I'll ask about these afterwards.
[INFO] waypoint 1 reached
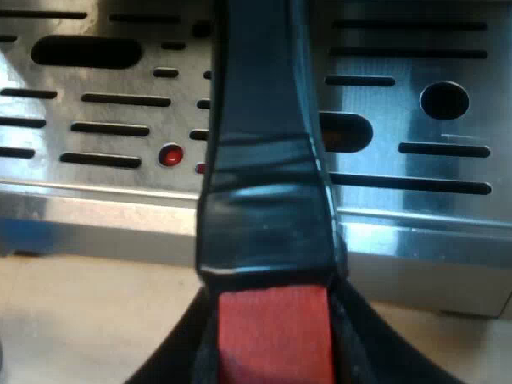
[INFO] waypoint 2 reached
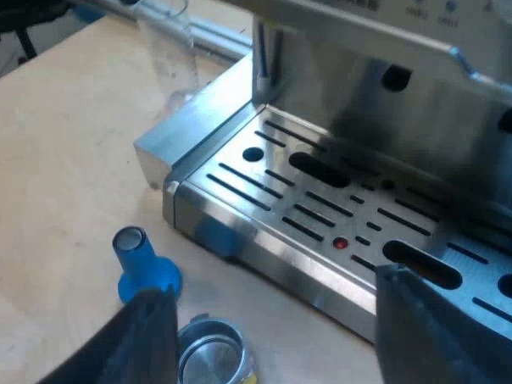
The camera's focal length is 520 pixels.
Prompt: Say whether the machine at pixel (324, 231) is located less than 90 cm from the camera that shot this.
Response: yes

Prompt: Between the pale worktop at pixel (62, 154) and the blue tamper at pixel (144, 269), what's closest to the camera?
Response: blue tamper

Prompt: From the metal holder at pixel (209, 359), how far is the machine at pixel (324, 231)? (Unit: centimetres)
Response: 12.3

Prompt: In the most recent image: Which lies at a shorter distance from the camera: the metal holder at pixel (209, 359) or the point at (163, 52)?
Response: metal holder at pixel (209, 359)

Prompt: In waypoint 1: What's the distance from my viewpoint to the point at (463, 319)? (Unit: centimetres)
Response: 22.9

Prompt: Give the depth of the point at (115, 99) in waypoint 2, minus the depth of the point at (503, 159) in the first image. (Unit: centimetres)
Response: 40.6

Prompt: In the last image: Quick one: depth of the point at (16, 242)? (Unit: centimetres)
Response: 47.6

